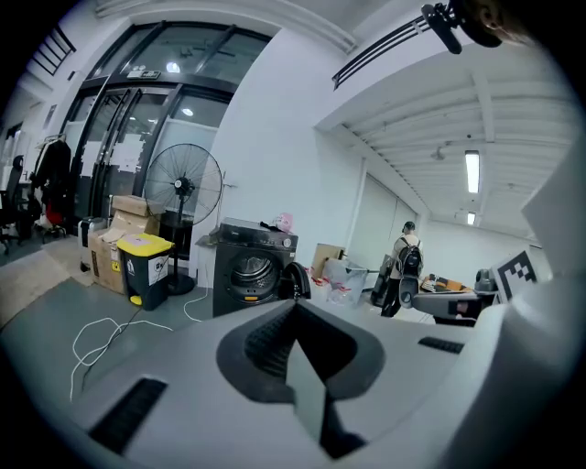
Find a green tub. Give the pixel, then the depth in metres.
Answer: I'd need a view that shows the green tub, and this one doesn't.
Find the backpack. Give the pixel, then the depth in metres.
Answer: x=403, y=267, 1.53 meters
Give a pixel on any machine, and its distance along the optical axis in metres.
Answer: x=253, y=270, 1.26 meters
